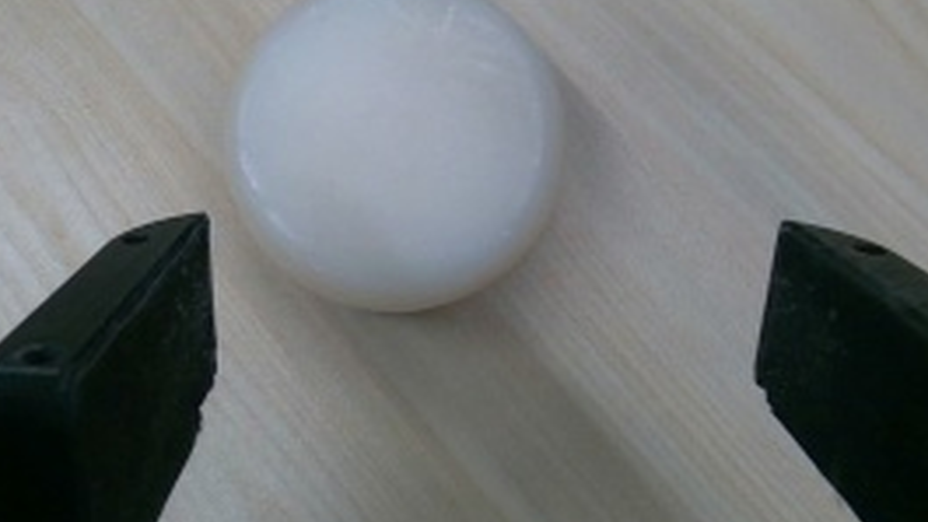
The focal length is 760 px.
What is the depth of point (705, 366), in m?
0.167
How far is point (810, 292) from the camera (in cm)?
8.6
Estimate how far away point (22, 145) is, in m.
0.175
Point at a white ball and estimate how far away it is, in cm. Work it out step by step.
Pixel: (393, 138)
Edge pixels: (232, 143), (562, 143)
Apparent size = 562 − 232 = 330 px
True size ≈ 6.1 cm
Distance from the camera = focal length × true size ÷ apparent size = 760 × 6.1 ÷ 330 = 14.0 cm
